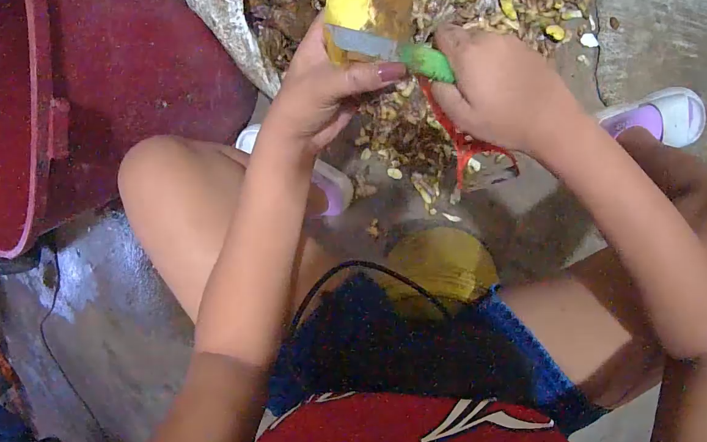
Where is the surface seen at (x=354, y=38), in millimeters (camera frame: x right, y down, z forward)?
(1, -116, 220)

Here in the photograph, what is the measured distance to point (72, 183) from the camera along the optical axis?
0.964 metres

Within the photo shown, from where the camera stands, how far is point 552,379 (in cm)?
29.9

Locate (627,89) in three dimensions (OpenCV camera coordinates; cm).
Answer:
(52.2, -25.7, 54.6)

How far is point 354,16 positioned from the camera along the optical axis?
219mm

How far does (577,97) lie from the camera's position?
1.944ft

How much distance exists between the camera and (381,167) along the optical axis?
0.737 m

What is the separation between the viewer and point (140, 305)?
993mm

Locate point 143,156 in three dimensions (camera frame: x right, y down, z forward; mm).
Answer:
(-204, -66, 326)

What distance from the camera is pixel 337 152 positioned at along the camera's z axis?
743 mm

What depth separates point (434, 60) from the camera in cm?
23.3

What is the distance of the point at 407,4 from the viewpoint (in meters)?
0.238
